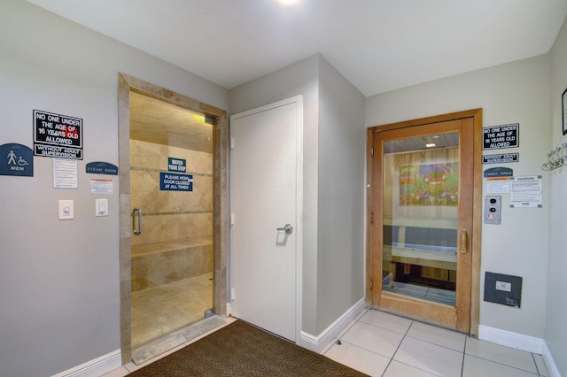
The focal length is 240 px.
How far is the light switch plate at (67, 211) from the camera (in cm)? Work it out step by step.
Edges: (66, 200), (66, 220)
Physical size ~ 14.3 cm
Size in the image = 220 - 200 = 20 px
Distance from the camera = focal length * physical size / size in the image = 240 * 14.3 / 20 = 171.6 cm
